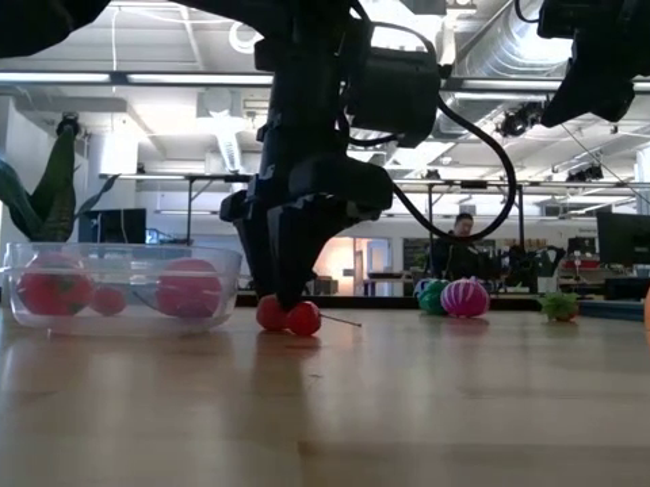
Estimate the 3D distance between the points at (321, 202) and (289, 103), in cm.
9.1
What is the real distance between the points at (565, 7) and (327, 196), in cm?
31.5
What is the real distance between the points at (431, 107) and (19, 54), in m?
0.366
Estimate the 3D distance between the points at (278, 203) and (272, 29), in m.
0.152
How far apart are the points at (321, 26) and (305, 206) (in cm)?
15.5
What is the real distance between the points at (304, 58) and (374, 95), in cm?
6.2
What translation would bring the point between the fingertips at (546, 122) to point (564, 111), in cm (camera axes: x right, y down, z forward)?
0.8, -0.7, -1.1
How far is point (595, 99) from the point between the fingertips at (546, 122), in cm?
3.9
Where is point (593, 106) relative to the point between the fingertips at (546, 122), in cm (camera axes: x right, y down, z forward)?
3.7, -1.2, -0.8
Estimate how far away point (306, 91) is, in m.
0.343
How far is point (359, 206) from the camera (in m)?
0.315
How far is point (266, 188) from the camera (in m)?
0.371
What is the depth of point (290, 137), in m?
0.339
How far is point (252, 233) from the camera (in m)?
0.371
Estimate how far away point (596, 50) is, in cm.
38.0
